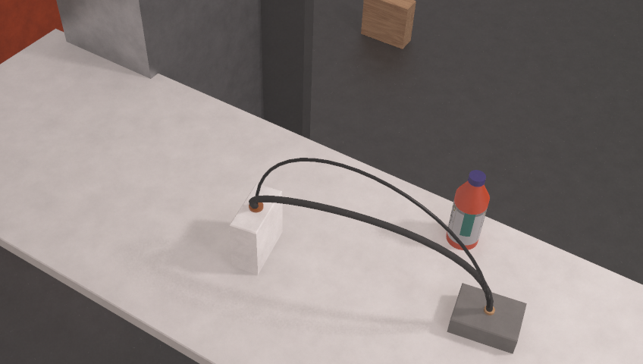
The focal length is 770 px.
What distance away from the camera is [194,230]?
4.837ft

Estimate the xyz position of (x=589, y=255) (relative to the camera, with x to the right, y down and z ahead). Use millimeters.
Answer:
(928, 256, 2653)

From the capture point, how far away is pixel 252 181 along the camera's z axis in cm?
157.2

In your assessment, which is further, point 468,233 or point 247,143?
point 247,143

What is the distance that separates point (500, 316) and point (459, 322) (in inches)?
2.82

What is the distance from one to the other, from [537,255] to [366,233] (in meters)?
0.33

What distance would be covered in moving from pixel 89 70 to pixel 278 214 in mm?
697

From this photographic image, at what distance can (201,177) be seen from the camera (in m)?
1.58

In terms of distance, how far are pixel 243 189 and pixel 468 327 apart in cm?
53.6

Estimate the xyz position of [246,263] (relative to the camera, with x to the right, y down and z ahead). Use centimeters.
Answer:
(-13.6, 14.8, 139.0)

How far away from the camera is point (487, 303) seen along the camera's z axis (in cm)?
129.1

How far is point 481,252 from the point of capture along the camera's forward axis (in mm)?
1459

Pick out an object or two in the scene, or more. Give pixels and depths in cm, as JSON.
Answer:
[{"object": "bottle", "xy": [468, 211], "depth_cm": 138.5}]

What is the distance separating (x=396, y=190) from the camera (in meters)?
1.15

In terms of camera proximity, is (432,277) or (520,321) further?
(432,277)

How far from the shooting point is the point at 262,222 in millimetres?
1339

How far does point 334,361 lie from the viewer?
128.1cm

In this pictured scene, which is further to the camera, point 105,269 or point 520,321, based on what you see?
point 105,269
